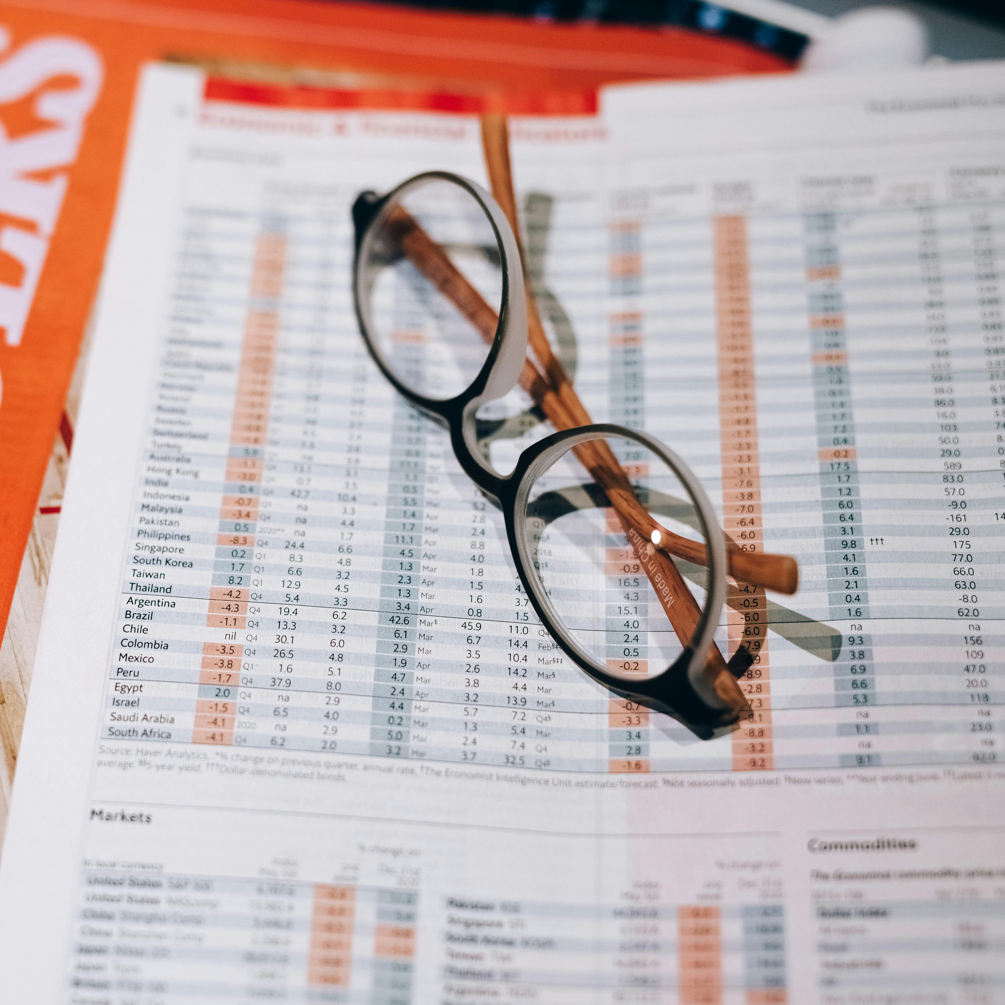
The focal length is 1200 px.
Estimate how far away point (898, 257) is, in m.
0.261
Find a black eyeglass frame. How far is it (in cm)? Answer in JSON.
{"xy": [540, 456], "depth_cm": 23.6}
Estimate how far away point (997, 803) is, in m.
0.217
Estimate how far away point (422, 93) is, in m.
0.290
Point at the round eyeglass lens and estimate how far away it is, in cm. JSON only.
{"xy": [618, 554], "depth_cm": 24.2}
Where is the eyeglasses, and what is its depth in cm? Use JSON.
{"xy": [568, 482], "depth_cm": 24.9}
